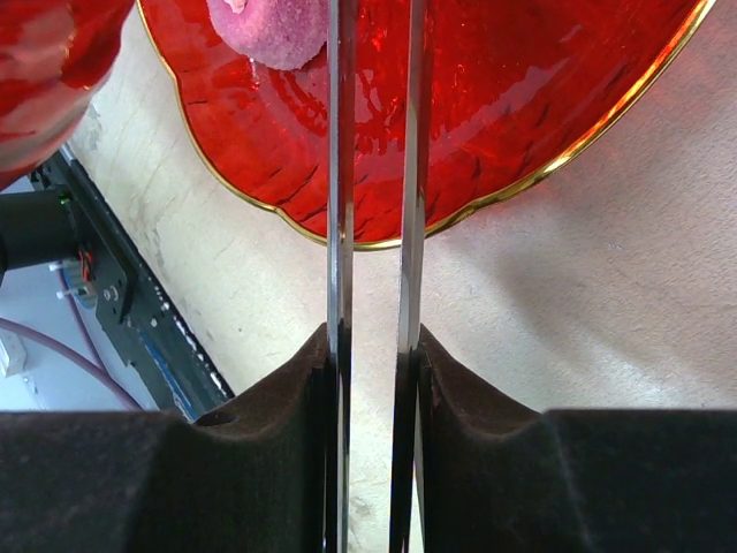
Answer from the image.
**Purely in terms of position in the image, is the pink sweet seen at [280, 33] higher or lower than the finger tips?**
higher

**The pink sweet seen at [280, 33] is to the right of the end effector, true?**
no

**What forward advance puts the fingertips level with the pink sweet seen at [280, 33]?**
10.0 centimetres

